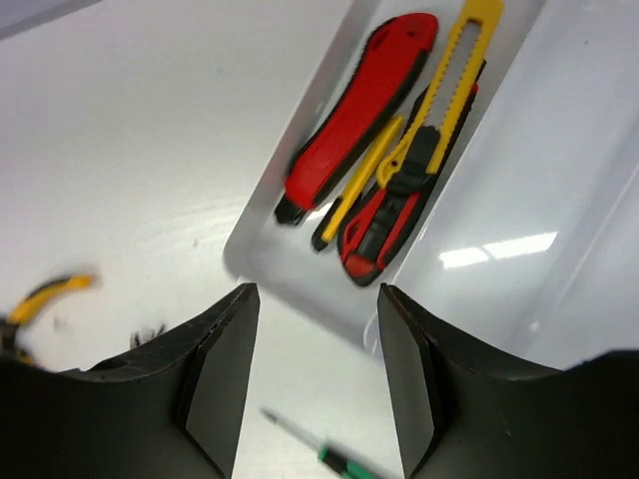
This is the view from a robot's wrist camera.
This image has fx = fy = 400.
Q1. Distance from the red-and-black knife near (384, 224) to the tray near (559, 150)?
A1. Going straight from the tray near (559, 150) to the red-and-black knife near (384, 224) covers 11.3 centimeters.

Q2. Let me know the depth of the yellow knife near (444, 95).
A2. The image puts the yellow knife near (444, 95) at a depth of 23.1 centimeters.

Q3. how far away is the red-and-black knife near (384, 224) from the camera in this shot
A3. In this image, the depth of the red-and-black knife near (384, 224) is roughly 24.1 centimeters.

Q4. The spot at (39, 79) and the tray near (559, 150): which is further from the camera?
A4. Between the spot at (39, 79) and the tray near (559, 150), the object deeper in the scene is the spot at (39, 79).

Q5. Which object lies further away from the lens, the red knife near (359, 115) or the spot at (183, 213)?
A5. As for the red knife near (359, 115) and the spot at (183, 213), the farther away is the spot at (183, 213).

